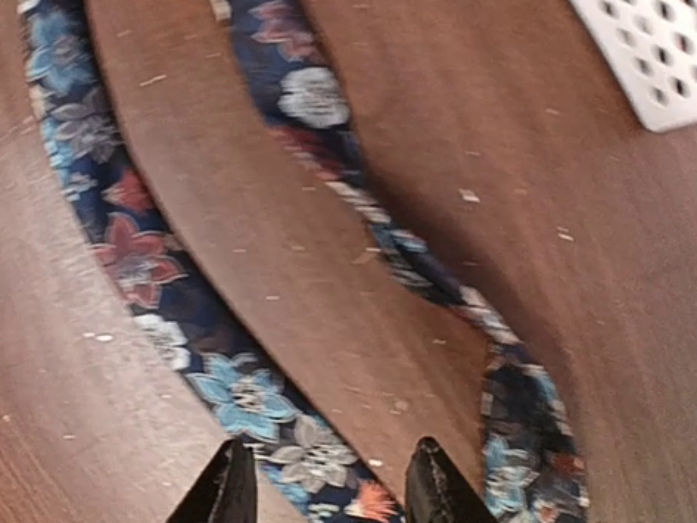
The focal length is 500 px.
Input: Would the patterned fabric seen at x=535, y=485 get closer to the centre if the camera's view shifted left?
Output: no
Input: If this image were split down the middle into two tiles, which tile would hold the white perforated basket seen at x=685, y=65, right or left?
Output: right
